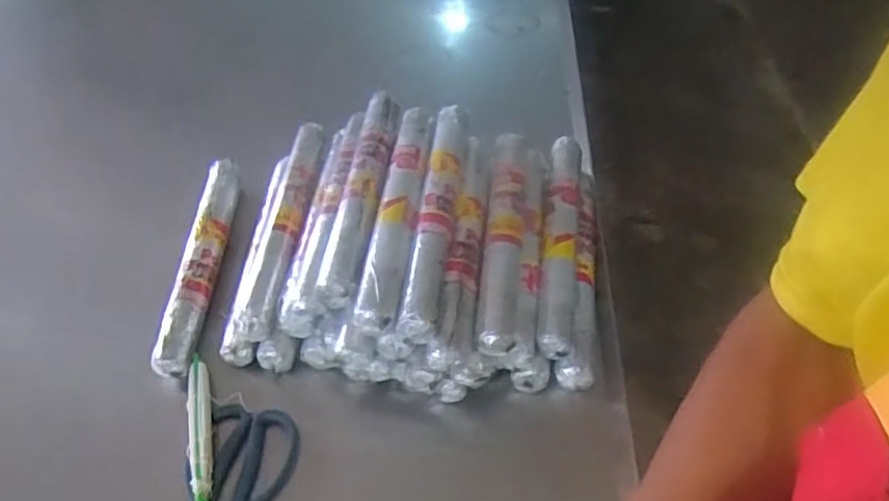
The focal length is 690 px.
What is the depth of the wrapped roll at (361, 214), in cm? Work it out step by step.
Edge pixels: (390, 97), (327, 309)
Real size ≈ 22.4 cm
Size in pixels = √((390 - 327)² + (309 - 97)²) = 221 px
Depth = focal length · real size / size in pixels = 690 · 22.4 / 221 = 69.9 cm
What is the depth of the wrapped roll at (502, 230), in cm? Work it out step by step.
Edge pixels: (513, 134), (493, 356)
Real size ≈ 22.2 cm
Size in pixels = √((513 - 493)² + (356 - 134)²) = 223 px
Depth = focal length · real size / size in pixels = 690 · 22.2 / 223 = 68.7 cm
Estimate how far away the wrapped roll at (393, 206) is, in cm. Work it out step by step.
Edge pixels: (424, 110), (368, 333)
Real size ≈ 22.3 cm
Size in pixels = √((424 - 368)² + (333 - 110)²) = 230 px
Depth = focal length · real size / size in pixels = 690 · 22.3 / 230 = 66.9 cm
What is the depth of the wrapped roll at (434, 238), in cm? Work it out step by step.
Edge pixels: (458, 106), (412, 343)
Real size ≈ 23.3 cm
Size in pixels = √((458 - 412)² + (343 - 106)²) = 241 px
Depth = focal length · real size / size in pixels = 690 · 23.3 / 241 = 66.7 cm
